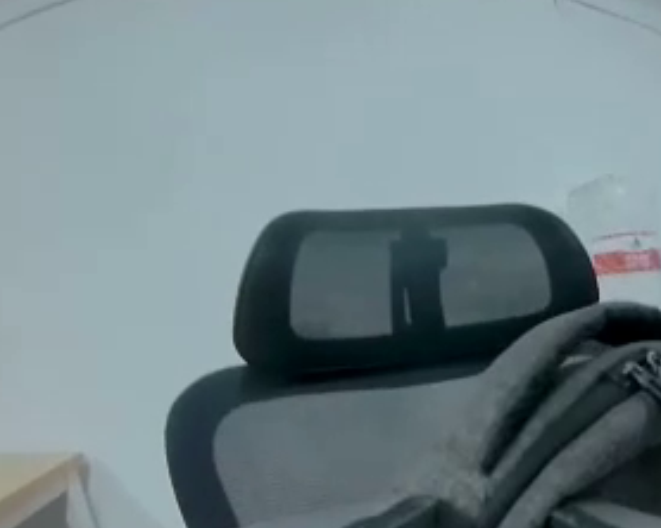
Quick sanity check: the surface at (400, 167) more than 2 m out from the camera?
no
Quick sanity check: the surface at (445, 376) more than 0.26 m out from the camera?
yes
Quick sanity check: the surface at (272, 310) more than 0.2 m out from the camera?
yes
